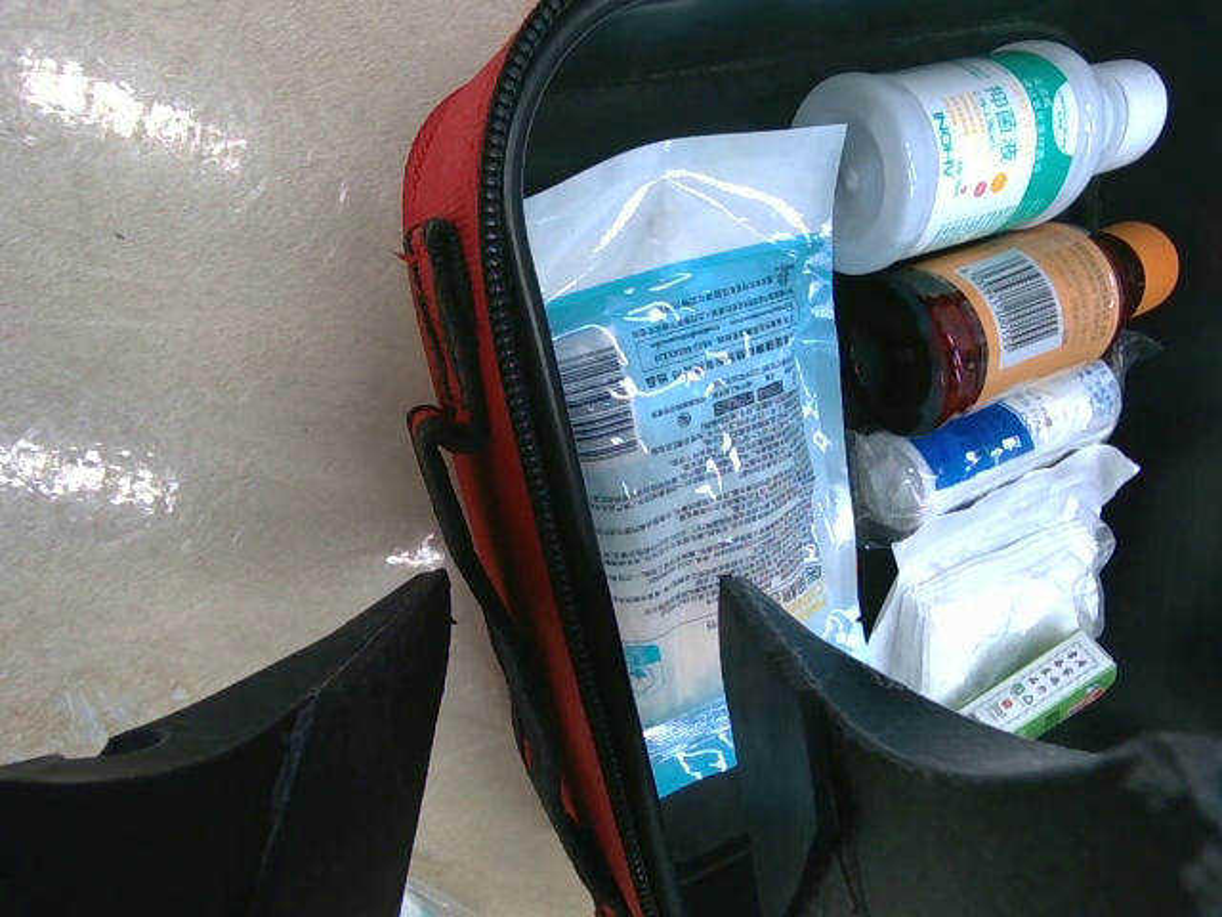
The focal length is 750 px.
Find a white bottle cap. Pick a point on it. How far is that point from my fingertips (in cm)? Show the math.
Where the fingertips would meet: at (582, 587), depth ≈ 14.8 cm
White bottle cap: at (1131, 85), depth ≈ 19.1 cm
Ahead = object depth - fingertip depth = 19.1 - 14.8 = 4.3 cm
Right of the fingertips ≈ 14.0 cm
Down from the fingertips ≈ -12.3 cm
Straight-line distance = √(ahead² + right² + down²) = √(4.3² + 14.0² + (-12.3)²) = 19.1 cm
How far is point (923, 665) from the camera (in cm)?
23.3
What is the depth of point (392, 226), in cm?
17.2
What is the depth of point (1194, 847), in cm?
3.3
